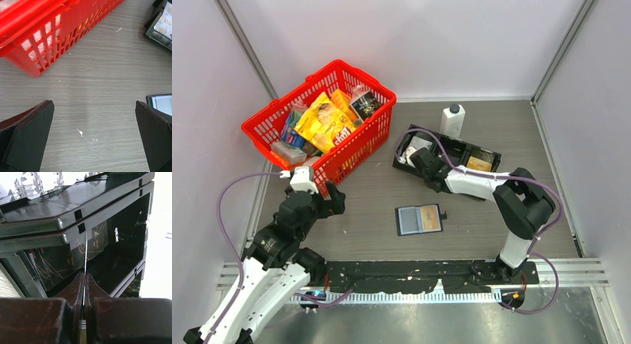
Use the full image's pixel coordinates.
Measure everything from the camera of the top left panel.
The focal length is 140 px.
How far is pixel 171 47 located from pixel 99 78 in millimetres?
222

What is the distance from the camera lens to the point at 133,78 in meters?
0.364

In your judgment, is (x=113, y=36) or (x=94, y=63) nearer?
(x=94, y=63)

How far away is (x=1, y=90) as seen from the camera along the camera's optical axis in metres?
0.304

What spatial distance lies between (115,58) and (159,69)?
0.135m

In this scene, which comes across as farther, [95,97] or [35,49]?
[95,97]

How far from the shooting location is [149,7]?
42.6cm

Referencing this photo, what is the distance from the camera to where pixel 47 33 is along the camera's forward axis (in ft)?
0.550

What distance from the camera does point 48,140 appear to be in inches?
11.84

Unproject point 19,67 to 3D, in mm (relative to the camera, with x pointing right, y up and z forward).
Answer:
(-89, 25, 196)

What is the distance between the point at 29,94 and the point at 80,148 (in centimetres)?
16.3

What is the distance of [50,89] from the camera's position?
1.055 feet

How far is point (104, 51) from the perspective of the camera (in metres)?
0.365

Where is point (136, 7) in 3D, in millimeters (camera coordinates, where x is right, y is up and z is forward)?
(153, 239, 415)

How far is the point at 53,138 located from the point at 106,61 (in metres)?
0.221

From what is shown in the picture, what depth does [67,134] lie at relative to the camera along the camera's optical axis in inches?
12.18
